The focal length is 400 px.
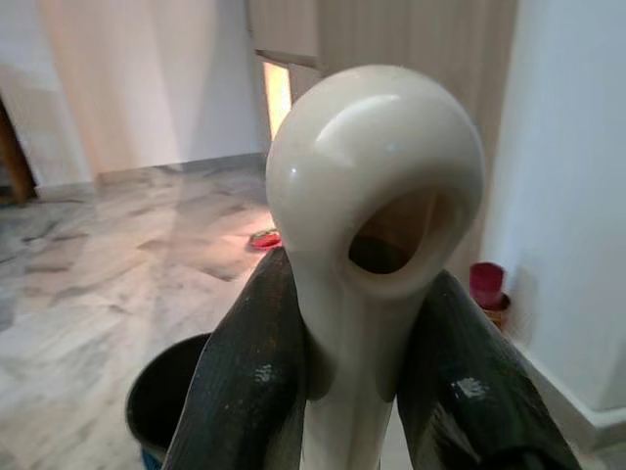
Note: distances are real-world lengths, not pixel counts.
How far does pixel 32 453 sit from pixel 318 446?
1.147 metres

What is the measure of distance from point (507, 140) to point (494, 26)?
0.848 feet

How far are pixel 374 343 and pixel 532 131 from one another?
0.977 metres

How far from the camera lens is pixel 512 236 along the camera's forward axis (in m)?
1.001

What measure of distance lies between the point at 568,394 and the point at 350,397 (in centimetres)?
104.2

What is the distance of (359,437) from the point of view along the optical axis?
8.9 centimetres

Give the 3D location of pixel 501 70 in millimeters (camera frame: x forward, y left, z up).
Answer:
(903, -418, 368)

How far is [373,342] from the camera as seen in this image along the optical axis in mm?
65

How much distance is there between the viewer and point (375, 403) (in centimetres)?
7.9

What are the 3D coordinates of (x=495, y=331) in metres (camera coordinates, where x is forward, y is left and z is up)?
(0.075, -0.034, -0.019)

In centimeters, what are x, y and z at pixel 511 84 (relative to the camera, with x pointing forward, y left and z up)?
(92.1, -44.9, 34.2)

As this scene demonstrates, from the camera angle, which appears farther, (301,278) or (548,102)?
(548,102)

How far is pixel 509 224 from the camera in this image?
1004 millimetres

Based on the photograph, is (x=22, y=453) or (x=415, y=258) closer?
(x=415, y=258)

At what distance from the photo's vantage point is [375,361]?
0.224 feet

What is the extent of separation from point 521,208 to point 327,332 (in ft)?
3.325

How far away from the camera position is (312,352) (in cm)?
6.9

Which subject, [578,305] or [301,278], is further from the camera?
[578,305]

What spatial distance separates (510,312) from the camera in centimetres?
104.6

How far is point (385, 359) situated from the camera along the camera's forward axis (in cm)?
6.9

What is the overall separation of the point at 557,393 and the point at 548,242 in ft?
1.154
